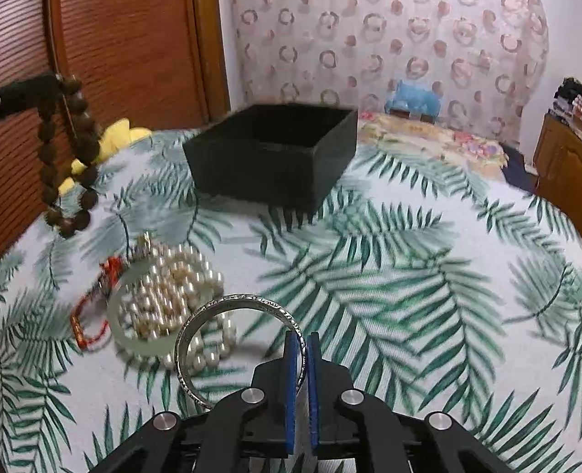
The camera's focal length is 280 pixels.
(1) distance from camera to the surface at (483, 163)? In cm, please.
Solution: Maybe 94.2cm.
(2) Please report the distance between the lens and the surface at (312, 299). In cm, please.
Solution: 16.6cm, roughly.
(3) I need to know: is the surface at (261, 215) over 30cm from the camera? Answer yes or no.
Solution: No
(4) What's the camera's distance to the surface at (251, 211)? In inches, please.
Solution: Somewhere near 9.4in.
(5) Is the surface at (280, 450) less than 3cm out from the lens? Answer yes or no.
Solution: No
